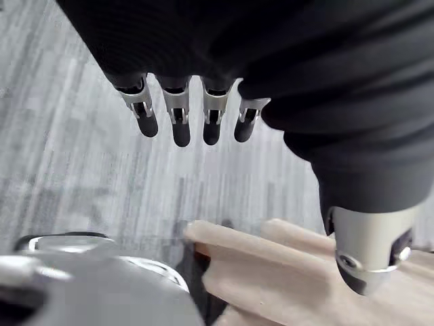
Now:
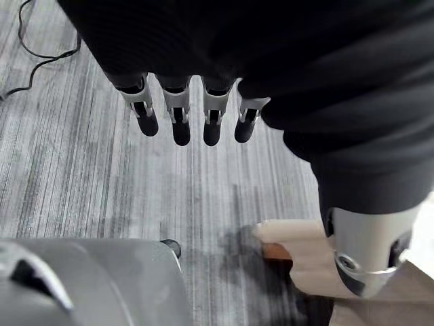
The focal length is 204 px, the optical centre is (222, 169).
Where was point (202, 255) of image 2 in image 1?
[133, 242]
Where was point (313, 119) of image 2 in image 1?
on the gripper
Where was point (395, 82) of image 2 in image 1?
on the gripper
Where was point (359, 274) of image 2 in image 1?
on the gripper
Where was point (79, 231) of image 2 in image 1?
[1, 202]
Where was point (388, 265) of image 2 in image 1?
on the gripper
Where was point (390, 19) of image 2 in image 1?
on the gripper
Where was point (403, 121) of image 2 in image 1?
on the gripper
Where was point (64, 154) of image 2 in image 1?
out of view
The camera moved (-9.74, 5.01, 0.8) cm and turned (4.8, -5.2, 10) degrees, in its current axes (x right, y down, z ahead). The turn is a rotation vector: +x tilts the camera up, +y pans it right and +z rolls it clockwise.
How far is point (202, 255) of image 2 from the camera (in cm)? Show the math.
Same point in image 1: (133, 242)
Lens distortion: small
Corrected for the turn = (133, 242) rotated by (-4.8, 5.2, -10) degrees = (167, 272)
Shift in x = 167 - 202 = -35 px
Pixels from centre = 167 - 222 = -55 px
Depth = (focal length · move right - pixels from centre · move ahead) / shift = (204 · (-9.74) - (-55) · 0.8) / (-35) = (-1986.96 - (-44)) / (-35) = -1942.96 / (-35) = 55.5 cm
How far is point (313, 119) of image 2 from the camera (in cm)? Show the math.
Same point in image 1: it moves with the camera, so can't triangulate
Depth ≈ 5.5 cm
